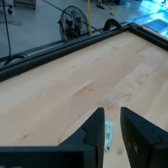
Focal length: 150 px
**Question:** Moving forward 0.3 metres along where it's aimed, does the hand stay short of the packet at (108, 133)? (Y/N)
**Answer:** N

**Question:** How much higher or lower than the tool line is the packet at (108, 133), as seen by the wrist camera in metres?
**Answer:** Down by 0.112 metres

